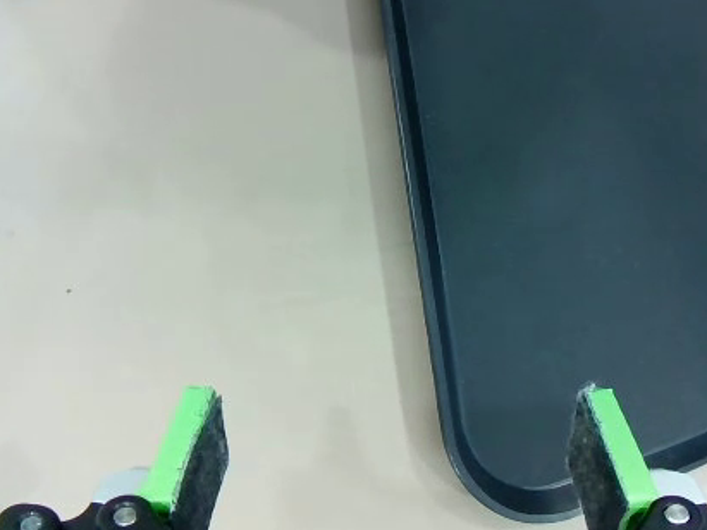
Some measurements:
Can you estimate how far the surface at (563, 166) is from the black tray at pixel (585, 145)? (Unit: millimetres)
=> 19 millimetres.
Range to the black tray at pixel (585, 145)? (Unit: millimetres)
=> 303 millimetres.
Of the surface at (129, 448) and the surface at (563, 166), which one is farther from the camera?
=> The surface at (563, 166).
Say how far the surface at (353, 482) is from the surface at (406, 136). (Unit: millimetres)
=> 158 millimetres.
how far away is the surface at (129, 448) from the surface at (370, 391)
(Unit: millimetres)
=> 110 millimetres.
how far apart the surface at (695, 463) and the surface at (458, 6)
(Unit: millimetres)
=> 279 millimetres.
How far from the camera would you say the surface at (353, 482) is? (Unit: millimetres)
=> 270 millimetres.
